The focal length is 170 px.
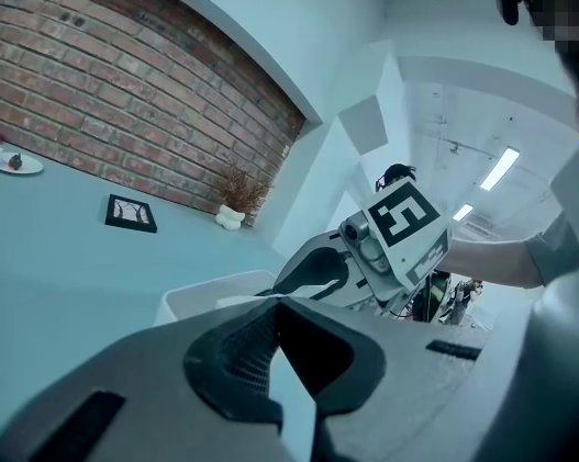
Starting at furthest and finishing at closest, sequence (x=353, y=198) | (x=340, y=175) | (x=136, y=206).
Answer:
(x=353, y=198), (x=340, y=175), (x=136, y=206)

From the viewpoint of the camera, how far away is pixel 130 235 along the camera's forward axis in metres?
0.24

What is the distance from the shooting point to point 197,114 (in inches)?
18.47

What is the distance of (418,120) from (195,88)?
302.5cm

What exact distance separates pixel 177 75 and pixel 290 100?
0.55 m

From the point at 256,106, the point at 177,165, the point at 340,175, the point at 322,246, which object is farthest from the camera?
the point at 340,175

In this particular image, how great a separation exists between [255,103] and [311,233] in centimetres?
73.9

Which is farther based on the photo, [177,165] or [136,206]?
[177,165]

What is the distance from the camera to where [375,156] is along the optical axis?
1370mm

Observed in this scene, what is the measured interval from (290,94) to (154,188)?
709mm

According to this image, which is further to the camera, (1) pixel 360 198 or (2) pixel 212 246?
(1) pixel 360 198

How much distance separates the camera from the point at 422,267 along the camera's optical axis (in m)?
0.13

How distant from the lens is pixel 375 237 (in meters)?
0.16

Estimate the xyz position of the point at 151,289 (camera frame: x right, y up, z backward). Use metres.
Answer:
(-0.190, -0.086, -0.182)

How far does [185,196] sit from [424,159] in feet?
12.78

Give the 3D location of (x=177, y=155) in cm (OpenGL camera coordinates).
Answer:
(-40.9, 27.5, -49.2)

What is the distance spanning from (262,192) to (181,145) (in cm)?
36.2

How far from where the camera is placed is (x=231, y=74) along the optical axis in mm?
466

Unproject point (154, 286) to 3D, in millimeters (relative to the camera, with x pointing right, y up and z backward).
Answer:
(-190, -85, -189)

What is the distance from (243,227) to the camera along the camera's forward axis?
780 mm

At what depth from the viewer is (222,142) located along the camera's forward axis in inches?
23.21

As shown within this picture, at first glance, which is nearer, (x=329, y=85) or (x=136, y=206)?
(x=136, y=206)

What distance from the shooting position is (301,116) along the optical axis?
79.6cm
